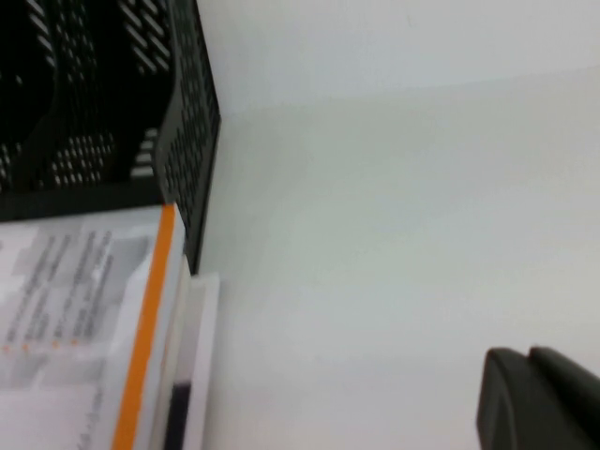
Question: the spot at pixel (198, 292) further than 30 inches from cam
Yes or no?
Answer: No

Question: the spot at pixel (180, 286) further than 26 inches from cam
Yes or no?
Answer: No

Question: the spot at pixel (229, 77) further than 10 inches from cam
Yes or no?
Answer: Yes

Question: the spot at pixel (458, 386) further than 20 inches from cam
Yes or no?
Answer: No

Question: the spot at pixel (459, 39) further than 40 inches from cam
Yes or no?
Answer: No

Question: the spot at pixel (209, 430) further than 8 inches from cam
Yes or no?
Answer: Yes

